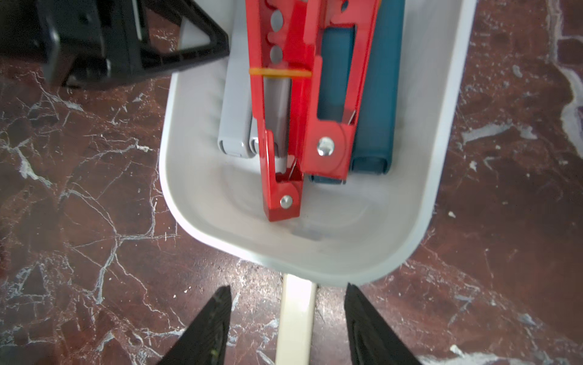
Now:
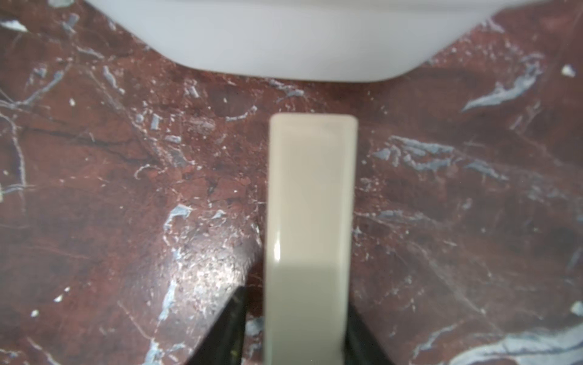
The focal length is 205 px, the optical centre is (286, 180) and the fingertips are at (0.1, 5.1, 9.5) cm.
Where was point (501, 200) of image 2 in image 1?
[410, 279]
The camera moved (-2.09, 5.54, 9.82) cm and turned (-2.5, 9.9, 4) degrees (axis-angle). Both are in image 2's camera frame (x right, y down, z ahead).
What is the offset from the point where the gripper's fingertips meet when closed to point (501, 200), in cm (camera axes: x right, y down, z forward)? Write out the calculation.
In image 1: (410, 279)
Lens distortion: small
Without the rotation = (410, 279) rotated by (2.5, -9.9, -4) degrees = (370, 254)
Disparity in x = 370 - 501 = -131 px
Pixels from centre = 370 - 286 = 84 px
Depth = (focal length * move right - pixels from centre * move ahead) / disparity = (205 * (-2.09) - 84 * 9.82) / (-131) = (-428.45 - 824.88) / (-131) = -1253.33 / (-131) = 9.6 cm
Right of the camera = (x - centre x) * depth / focal length = (501 - 286) * 9.6 / 205 = 10.1 cm
Down from the camera = (y - centre y) * depth / focal length = (200 - 180) * 9.6 / 205 = 0.9 cm
Offset = (right, down, depth) - fingertips = (10.1, 0.9, 9.6) - (0.1, 5.1, 9.5) = (10.0, -4.2, 0.1) cm
Would closing now pinch that exact spot? no
